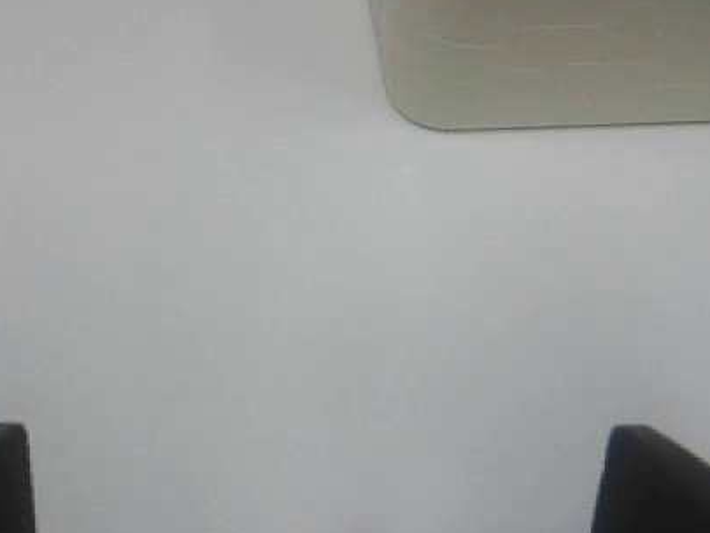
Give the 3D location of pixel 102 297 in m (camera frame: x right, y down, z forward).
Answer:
(-0.115, 0.014, 0.395)

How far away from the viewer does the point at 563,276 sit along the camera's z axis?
1.369 ft

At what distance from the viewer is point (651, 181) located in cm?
45.2

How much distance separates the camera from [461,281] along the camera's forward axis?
0.412 metres

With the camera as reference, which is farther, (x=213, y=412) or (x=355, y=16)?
(x=355, y=16)

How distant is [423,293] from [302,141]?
107 millimetres

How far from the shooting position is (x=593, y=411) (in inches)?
15.00

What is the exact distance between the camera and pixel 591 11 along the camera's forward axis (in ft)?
1.245

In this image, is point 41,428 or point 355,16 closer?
point 41,428

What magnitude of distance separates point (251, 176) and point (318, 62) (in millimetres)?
86

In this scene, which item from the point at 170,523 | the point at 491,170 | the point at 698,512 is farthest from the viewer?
the point at 491,170

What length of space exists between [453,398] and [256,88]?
0.657ft

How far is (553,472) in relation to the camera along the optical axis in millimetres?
365

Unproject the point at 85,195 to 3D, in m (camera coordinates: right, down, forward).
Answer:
(-0.132, -0.035, 0.424)

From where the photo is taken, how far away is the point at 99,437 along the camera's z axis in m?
0.360

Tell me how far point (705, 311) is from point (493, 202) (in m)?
0.109

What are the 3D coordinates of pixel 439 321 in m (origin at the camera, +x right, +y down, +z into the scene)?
(0.038, 0.025, 0.400)

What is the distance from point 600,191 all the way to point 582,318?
75 mm

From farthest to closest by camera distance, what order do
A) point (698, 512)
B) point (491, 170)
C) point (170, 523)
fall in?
point (491, 170) → point (170, 523) → point (698, 512)

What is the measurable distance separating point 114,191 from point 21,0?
0.147 metres

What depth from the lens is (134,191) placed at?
42.7 centimetres

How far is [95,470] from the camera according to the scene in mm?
352

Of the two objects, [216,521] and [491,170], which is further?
[491,170]
